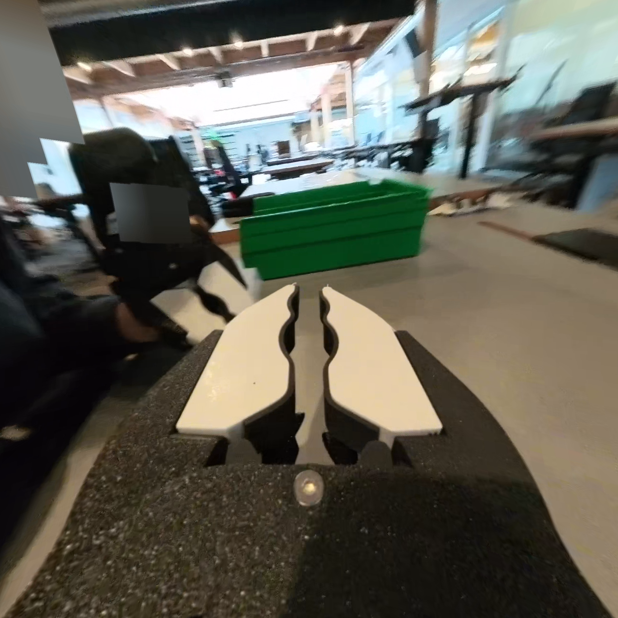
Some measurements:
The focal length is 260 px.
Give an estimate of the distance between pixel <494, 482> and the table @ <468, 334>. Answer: Approximately 23.0 centimeters.
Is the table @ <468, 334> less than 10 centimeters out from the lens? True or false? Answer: False.
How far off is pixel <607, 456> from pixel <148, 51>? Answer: It's about 589.3 centimeters.
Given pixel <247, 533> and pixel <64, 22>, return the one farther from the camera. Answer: It would be pixel <64, 22>.
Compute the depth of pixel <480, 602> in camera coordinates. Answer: 3.6 centimeters.
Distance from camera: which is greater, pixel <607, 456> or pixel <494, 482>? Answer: Pixel <607, 456> is the farther one.
